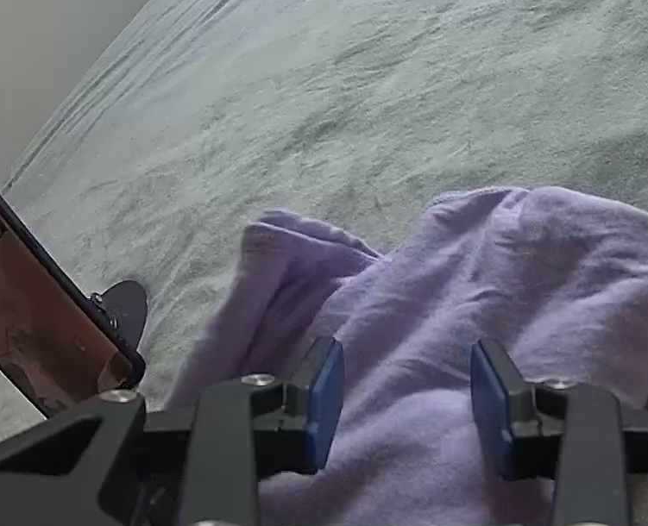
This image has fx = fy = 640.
Next, the distance between pixel (179, 247) and the cloth seen at (485, 266). [centimetres] Tell me briefly. Roughly 24.4 cm.
Determine the additional camera distance of pixel (123, 242) over pixel (179, 247). [centimetres] Tell me briefly. 7.4 cm farther.
Distance from camera: which is greater, pixel (399, 222) or the cloth seen at (485, 266)? Answer in a sentence. Pixel (399, 222) sits farther back.
For this image, is the camera closer to pixel (443, 132) or not, when compared with pixel (306, 19)? Answer yes or no. Yes
Tell me the distance from the viewpoint to pixel (437, 108). [centimetres] Answer in a sentence. It's roughly 28.7 cm from the lens.
